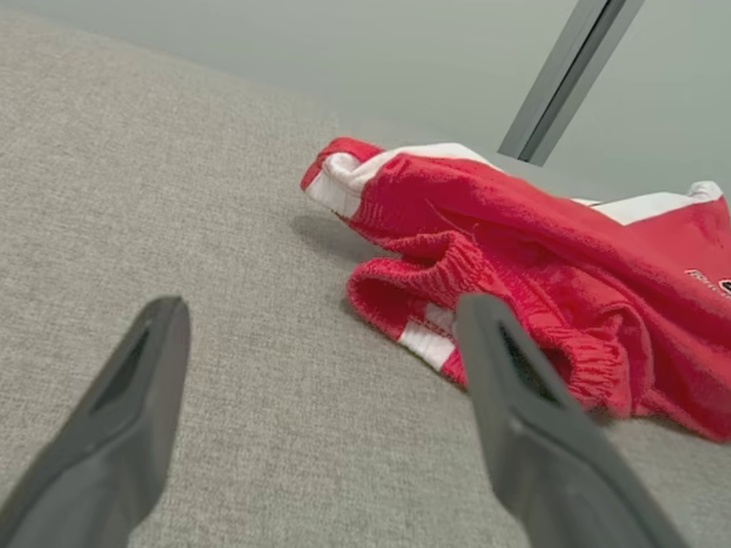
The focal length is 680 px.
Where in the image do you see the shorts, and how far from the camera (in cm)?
(628, 292), 25.8 cm

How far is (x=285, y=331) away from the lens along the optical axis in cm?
24.8

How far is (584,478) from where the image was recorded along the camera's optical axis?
72mm

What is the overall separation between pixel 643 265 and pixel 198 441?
16.8 centimetres

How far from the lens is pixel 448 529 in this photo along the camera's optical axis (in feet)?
0.696

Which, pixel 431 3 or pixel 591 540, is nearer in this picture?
pixel 591 540

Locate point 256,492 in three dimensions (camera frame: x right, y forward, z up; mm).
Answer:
(-31, 198, -62)

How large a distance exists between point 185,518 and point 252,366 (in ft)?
0.189

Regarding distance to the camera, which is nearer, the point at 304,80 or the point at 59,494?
the point at 59,494

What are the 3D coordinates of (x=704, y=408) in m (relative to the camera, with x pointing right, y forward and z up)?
(0.132, 0.274, -0.052)

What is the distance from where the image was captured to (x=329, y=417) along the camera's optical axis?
22.6 cm

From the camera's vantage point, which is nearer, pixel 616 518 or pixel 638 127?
pixel 616 518

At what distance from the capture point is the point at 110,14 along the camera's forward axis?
0.642 m

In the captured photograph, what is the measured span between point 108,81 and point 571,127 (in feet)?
1.895

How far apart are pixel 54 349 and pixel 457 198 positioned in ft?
0.485

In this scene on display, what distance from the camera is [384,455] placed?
223 mm

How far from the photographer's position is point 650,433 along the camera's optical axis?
277 mm

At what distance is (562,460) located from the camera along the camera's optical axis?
0.244 feet
